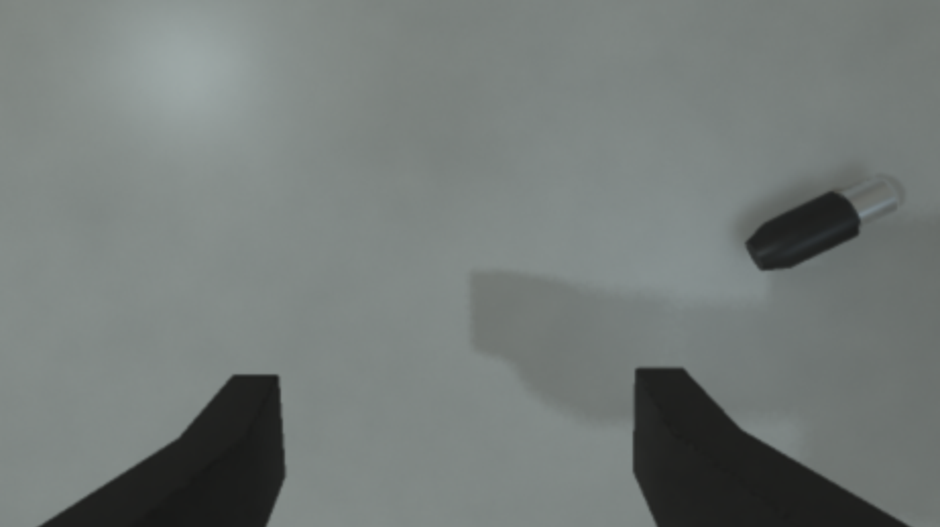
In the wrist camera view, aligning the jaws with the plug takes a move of 101 mm right and 19 mm up.
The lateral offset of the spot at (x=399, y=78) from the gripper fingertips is 16 mm left.
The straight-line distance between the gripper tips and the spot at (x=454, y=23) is 119 mm.
